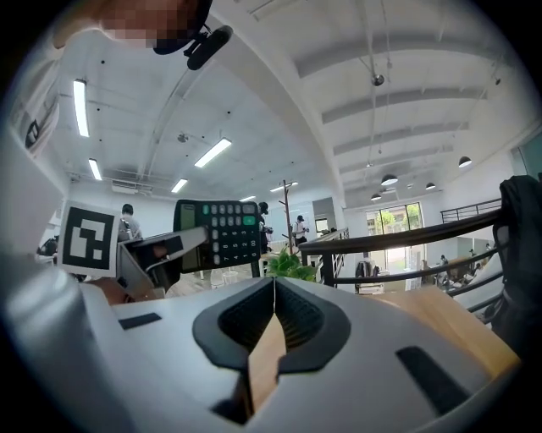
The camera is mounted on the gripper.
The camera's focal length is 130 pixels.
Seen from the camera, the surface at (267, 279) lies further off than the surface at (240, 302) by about 34 millimeters.
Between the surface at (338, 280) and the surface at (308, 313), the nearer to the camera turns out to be the surface at (308, 313).
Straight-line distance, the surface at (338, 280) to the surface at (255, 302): 659 millimeters.
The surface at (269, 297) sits 96 millimeters from the camera.
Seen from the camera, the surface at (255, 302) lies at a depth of 79 millimeters.
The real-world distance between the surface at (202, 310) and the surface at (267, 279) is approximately 57 millimeters.
